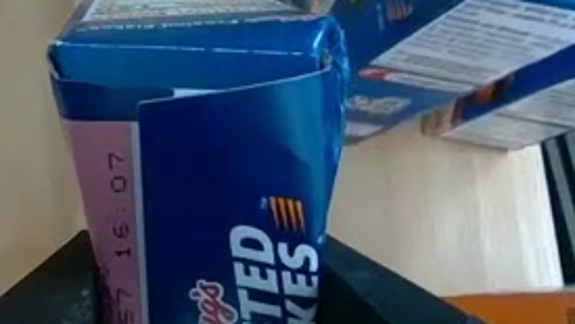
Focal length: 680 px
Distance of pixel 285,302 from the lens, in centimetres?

I'd say 8.9 centimetres.

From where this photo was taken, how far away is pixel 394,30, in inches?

I'd say 6.9 inches.

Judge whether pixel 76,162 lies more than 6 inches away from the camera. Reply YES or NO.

NO.

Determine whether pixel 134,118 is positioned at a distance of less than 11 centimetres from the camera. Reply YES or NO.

YES.

